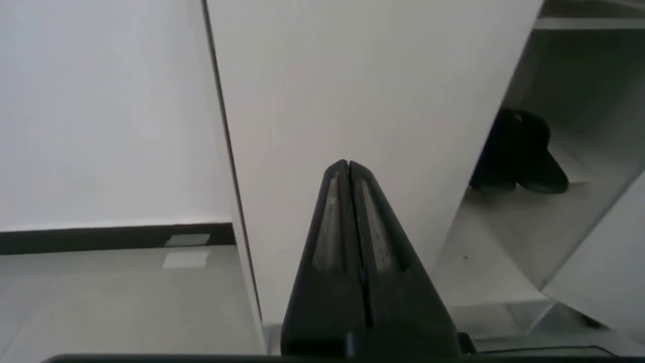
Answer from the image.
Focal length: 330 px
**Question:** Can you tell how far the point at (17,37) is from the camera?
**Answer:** Depth: 18.3in.

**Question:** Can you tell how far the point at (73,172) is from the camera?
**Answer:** Depth: 24.1in.

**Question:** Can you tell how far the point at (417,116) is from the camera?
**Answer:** Depth: 12.1in.

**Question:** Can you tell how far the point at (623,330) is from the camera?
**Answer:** Depth: 20.0in.

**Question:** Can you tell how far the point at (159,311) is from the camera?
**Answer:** Depth: 25.3in.

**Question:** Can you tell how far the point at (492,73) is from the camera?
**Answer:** Depth: 11.3in.

